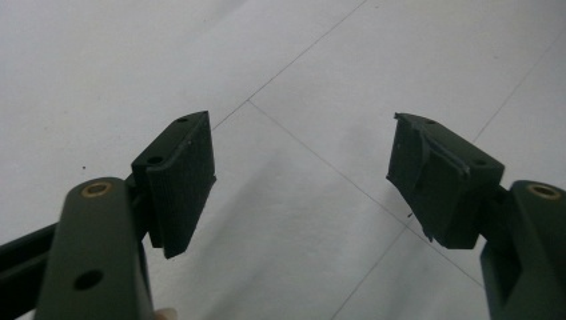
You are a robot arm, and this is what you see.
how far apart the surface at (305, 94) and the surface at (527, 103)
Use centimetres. ~10.1 centimeters
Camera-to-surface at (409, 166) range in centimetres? ~9.2 centimeters
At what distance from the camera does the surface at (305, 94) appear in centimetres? ~14.4 centimeters
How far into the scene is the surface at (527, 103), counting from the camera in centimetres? ~13.0 centimeters
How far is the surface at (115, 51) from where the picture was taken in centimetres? ~17.0 centimeters
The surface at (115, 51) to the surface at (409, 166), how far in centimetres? ~17.3 centimeters
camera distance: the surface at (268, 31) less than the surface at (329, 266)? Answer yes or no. no
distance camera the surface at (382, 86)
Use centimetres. ~14.2 centimeters
